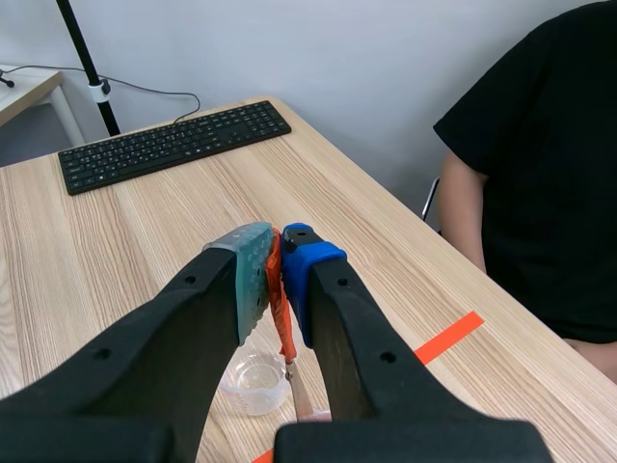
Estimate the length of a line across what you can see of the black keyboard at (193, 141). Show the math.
Physical size ≈ 41.8 cm
Endpoints: (62, 174), (282, 119)
Size in the image = √((282 - 62)² + (174 - 119)²) = 227 px
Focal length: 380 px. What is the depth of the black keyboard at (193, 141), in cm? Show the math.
Depth = focal length · physical size / size in the image = 380 · 41.8 / 227 = 70.0 cm
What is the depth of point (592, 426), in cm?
40.5
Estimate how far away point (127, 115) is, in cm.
97.7
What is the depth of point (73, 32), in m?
0.663
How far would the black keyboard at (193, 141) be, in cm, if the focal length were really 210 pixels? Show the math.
Depth = focal length · physical size / size in the image = 210 · 41.8 / 227 = 38.7 cm
